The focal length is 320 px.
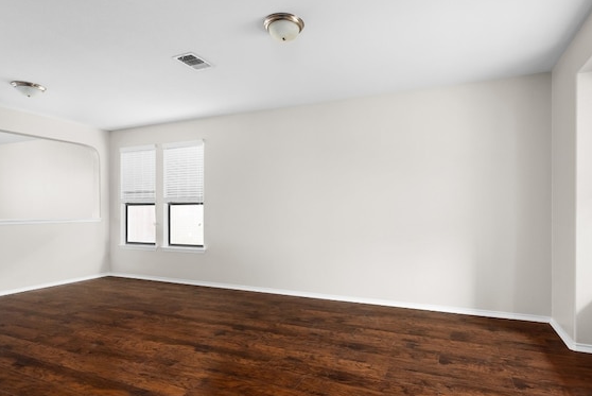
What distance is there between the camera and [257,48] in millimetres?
3032

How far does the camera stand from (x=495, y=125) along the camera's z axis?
3.53 meters

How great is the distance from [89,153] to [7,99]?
5.87ft

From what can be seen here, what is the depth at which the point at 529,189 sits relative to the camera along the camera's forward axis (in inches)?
132

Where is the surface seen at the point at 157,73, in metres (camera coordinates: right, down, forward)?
(-1.49, -1.34, 3.64)

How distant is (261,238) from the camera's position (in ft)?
15.9

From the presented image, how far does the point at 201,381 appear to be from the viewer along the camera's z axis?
89.2 inches

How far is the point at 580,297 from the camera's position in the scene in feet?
8.33

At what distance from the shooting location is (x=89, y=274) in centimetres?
600

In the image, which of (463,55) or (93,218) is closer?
(463,55)

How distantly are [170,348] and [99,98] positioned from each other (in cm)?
341

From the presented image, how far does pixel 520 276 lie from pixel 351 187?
84.4 inches

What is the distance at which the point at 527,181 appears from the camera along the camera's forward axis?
3.37 meters

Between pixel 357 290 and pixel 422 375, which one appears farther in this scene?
pixel 357 290

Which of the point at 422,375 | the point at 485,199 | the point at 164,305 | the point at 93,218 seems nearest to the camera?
the point at 422,375

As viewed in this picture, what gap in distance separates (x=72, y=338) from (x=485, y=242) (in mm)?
4329

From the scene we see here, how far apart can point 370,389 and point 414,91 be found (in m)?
3.30

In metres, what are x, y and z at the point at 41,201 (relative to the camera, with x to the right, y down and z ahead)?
(-5.00, 0.07, 6.70)

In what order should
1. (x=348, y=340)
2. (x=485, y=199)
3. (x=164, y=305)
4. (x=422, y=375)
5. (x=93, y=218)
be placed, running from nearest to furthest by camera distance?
(x=422, y=375) → (x=348, y=340) → (x=485, y=199) → (x=164, y=305) → (x=93, y=218)

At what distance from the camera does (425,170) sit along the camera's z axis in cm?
384

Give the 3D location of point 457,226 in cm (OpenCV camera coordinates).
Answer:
(189, 33, 367)

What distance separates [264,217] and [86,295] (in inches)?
109

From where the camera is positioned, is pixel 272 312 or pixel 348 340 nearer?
pixel 348 340
